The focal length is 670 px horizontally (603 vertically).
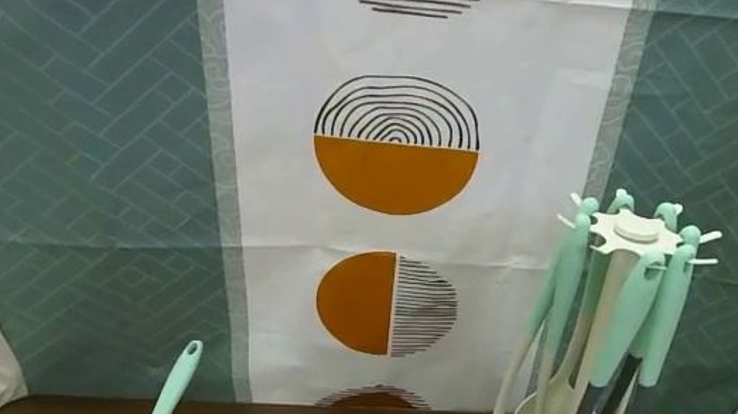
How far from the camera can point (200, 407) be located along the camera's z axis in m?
0.78

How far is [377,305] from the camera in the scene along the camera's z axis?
0.70 meters

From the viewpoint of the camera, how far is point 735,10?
553mm

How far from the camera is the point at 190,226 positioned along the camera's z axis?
0.67 m

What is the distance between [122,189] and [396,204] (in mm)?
250

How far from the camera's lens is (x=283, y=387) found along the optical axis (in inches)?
30.54

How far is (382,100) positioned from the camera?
0.61 m

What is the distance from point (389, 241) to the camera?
2.224ft

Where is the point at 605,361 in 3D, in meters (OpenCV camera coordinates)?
(0.151, 0.109, 0.403)

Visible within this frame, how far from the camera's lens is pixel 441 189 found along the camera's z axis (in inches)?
25.22

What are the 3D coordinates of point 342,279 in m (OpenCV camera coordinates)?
(-0.026, 0.085, 0.698)

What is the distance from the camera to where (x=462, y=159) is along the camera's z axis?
625 millimetres

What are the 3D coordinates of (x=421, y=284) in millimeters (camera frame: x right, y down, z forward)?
(56, 91, 690)

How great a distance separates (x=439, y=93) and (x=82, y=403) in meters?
0.58
